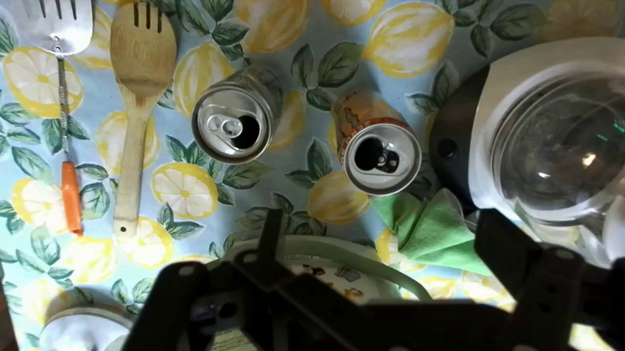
**Question:** What distance separates the silver can at pixel 239,117 from the camera?
A) 24 cm
B) 16 cm
**Answer:** A

**Question:** In this image, is pixel 172,53 over 80 cm away from the camera?
A) No
B) Yes
**Answer:** A

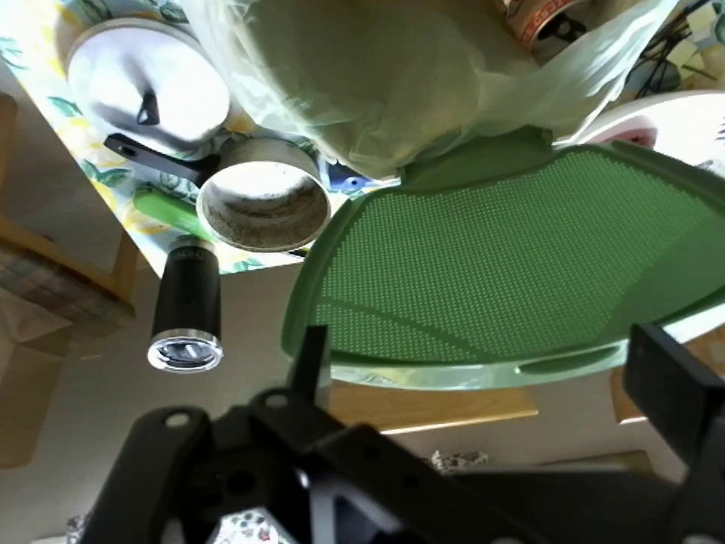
**Question:** What distance separates the metal pot at pixel 261,234 from the camera?
A) 78 cm
B) 36 cm
**Answer:** A

**Question:** In this image, is the round lid at pixel 185,91 over 100 cm away from the camera?
A) Yes
B) No
**Answer:** B

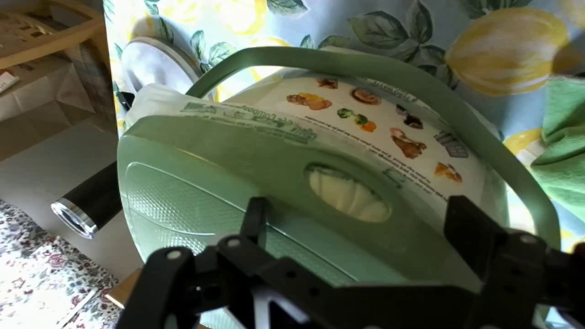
**Question:** What distance separates the green cloth at pixel 560,146 from the camera?
A) 48 cm
B) 25 cm
**Answer:** B

**Question:** In this image, is pixel 458,46 over 10 cm away from the camera?
A) No
B) Yes
**Answer:** B

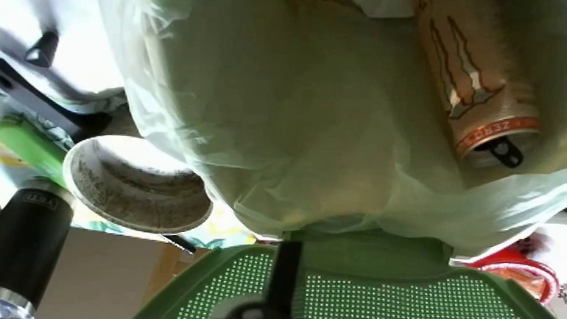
**Question:** What distance separates pixel 9,159 from the camera?
A) 21 cm
B) 131 cm
C) 72 cm
D) 39 cm
**Answer:** C

**Question:** In this image, is the black tumbler at pixel 9,256 over 100 cm away from the camera?
A) No
B) Yes
**Answer:** A

